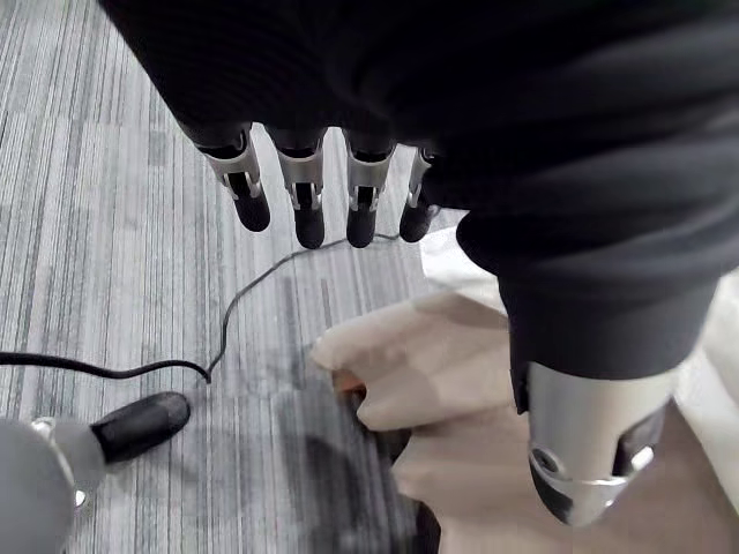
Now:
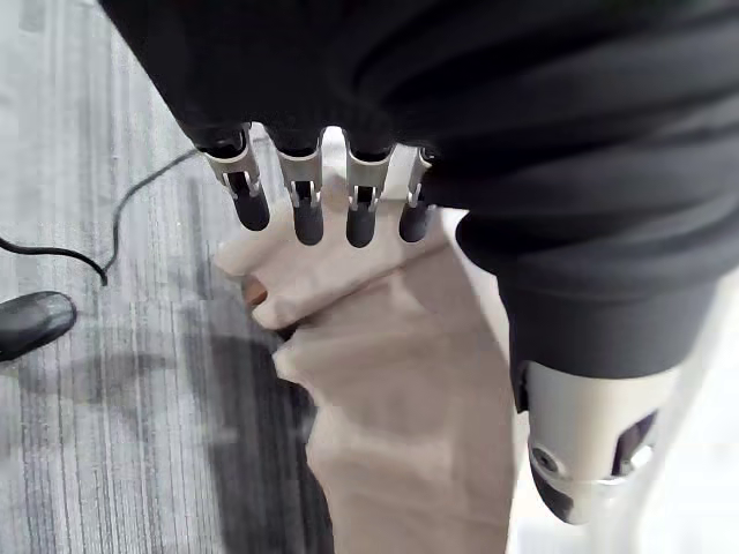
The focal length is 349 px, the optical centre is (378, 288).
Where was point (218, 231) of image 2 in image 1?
[310, 323]
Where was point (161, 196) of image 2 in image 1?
[261, 295]
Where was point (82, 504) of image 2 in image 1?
out of view
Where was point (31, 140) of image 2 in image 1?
[158, 255]
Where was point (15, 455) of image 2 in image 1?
out of view
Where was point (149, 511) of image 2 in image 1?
out of view
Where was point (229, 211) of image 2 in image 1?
[317, 302]
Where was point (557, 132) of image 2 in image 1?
on the gripper
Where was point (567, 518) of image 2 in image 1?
on the gripper
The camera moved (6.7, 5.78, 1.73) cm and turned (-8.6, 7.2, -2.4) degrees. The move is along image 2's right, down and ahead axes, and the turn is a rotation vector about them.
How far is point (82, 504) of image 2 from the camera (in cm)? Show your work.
Match in image 1: out of view, so can't triangulate
Estimated depth ≈ 47.0 cm
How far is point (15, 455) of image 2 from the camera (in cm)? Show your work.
Match in image 1: out of view, so can't triangulate
Estimated depth ≈ 44.4 cm
